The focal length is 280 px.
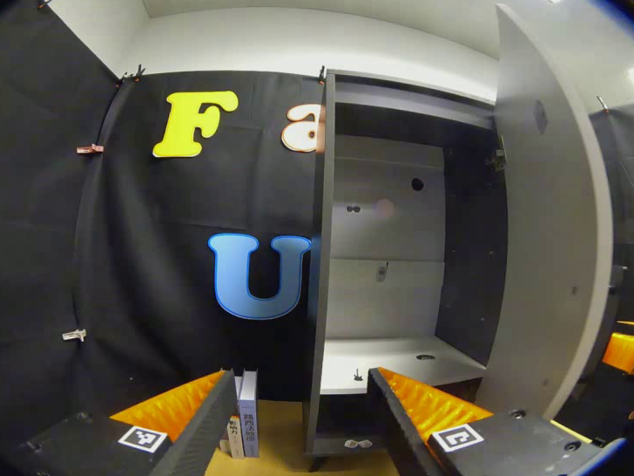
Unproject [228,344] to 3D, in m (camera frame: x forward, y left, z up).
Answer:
(0.788, 0.275, -0.383)

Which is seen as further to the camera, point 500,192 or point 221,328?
point 221,328

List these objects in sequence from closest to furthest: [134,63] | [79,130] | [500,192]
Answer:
[500,192] < [79,130] < [134,63]

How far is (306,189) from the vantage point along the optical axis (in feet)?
2.842

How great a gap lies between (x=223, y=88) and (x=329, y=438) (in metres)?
1.247

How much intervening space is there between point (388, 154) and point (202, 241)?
24.26 inches

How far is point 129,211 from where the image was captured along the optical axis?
29.40 inches

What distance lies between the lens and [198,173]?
2.660 feet

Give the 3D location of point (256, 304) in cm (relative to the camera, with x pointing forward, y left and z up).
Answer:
(80.6, 18.2, -23.0)

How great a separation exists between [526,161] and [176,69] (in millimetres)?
1229

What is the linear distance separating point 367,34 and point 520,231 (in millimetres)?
1276

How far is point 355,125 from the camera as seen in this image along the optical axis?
0.595 meters

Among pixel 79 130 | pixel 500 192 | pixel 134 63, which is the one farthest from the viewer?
pixel 134 63

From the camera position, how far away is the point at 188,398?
102mm

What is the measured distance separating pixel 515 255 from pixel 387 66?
107.7 centimetres

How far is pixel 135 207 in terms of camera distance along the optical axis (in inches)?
29.95

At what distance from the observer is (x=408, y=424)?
82mm

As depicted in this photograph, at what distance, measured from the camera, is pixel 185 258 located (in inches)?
30.98

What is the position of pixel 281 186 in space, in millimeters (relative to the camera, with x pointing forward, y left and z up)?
(853, 109, 185)

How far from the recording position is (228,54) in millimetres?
881

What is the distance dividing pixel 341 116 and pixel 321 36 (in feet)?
2.869

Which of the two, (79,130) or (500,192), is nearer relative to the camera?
(500,192)

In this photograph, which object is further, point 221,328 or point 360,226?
point 221,328
